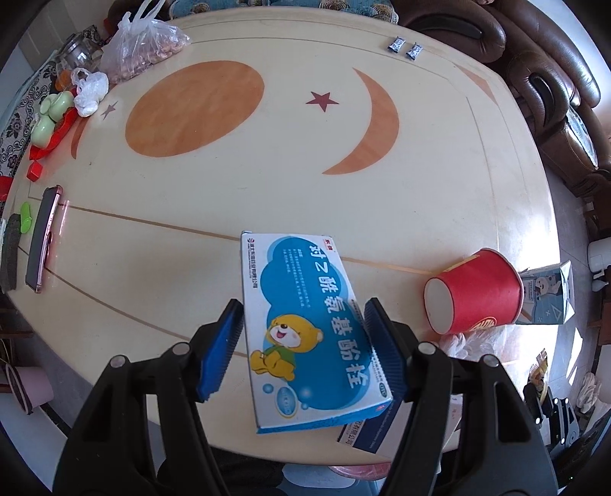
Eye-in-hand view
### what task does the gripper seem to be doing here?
picking up or placing a box

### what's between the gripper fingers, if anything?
blue and white box with a cartoon bear

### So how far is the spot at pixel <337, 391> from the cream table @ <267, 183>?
approximately 18.6 cm

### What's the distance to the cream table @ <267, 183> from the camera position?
approximately 21.8 cm

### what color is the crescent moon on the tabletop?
The crescent moon is orange-brown.

